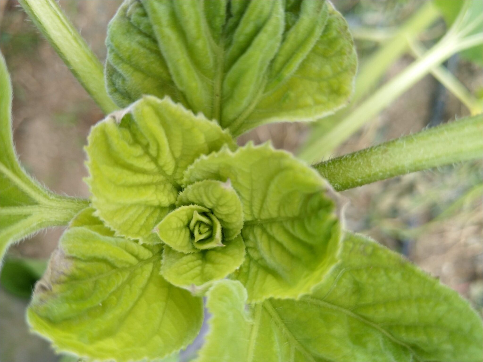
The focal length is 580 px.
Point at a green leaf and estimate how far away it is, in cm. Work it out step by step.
Position in the image: (276, 219)
Opposite edges: (241, 148), (311, 288)
Apparent size = sqrt((311 - 241)^2 + (288 - 148)^2) = 157 px
Real size ≈ 4.1 cm
Depth = focal length * real size / apparent size = 580 * 4.1 / 157 = 15.1 cm
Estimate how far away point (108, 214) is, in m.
0.15
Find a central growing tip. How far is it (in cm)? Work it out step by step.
Position in the image: (206, 230)
Opposite edges: (197, 211), (212, 247)
Apparent size = sqrt((212 - 197)^2 + (247 - 211)^2) = 39 px
Real size ≈ 1.2 cm
Depth = focal length * real size / apparent size = 580 * 1.2 / 39 = 17.8 cm
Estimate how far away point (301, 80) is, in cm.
17.9
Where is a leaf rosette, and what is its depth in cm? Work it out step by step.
Position in the image: (211, 202)
Opposite edges: (89, 138), (333, 264)
Apparent size = sqrt((333 - 89)^2 + (264 - 138)^2) = 275 px
Real size ≈ 7.5 cm
Depth = focal length * real size / apparent size = 580 * 7.5 / 275 = 15.8 cm
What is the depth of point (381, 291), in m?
0.17
